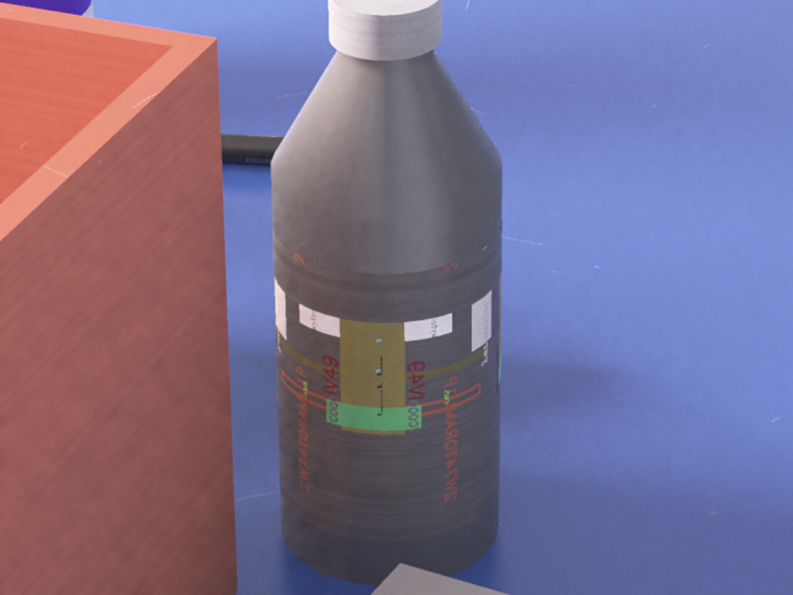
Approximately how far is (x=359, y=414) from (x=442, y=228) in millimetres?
60

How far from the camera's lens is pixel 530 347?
102.2cm

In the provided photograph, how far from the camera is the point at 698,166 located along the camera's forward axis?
1.13m

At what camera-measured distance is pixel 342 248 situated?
33.67 inches

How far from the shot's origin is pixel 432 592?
0.84 meters

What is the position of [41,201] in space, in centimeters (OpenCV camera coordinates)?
(-8.2, -2.2, 74.2)

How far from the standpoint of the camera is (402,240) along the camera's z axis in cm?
85.2

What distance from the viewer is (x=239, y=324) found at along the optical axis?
1036 millimetres

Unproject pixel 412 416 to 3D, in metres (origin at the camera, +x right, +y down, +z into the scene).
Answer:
(0.004, 0.033, 0.879)

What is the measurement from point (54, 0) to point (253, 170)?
92mm

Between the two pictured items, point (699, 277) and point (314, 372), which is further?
point (699, 277)

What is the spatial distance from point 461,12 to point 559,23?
0.04 m

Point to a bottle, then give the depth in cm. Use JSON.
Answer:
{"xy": [388, 306], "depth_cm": 86.1}

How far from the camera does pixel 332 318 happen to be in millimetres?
867

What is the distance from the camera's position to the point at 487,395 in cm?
89.3

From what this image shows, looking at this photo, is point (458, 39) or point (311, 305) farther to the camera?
point (458, 39)

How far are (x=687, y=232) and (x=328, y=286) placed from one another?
255 mm
